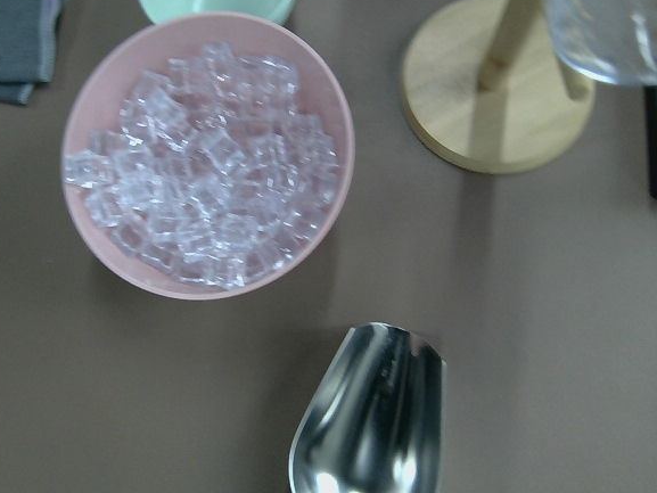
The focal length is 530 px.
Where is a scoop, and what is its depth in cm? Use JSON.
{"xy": [372, 413], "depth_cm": 34.6}
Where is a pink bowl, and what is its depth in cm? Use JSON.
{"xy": [344, 174], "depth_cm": 33.0}
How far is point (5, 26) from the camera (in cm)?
49.2
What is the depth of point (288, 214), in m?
0.361
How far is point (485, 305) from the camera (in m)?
0.398
